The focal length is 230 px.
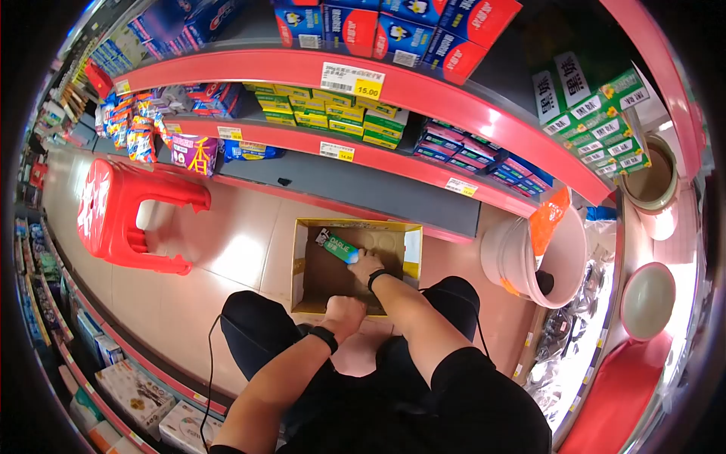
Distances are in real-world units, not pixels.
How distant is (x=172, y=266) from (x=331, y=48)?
954mm

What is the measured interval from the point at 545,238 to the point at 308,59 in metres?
0.586

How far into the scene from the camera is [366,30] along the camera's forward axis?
0.138 meters

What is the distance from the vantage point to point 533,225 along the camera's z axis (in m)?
0.440

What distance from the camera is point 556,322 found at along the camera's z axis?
63.0cm

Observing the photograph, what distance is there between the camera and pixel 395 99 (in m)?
0.203

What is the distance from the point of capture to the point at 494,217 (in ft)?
2.455

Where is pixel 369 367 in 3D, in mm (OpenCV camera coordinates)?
(7, 502, 731)

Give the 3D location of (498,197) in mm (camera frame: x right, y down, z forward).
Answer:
(268, -62, 420)

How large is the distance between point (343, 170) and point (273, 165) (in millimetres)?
214

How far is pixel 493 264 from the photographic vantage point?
734 millimetres

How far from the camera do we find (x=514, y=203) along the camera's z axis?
416mm

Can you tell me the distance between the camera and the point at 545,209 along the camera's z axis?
1.350ft

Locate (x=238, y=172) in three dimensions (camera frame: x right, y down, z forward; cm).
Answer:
(-40.3, -17.3, 63.2)

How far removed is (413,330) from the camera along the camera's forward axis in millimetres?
352
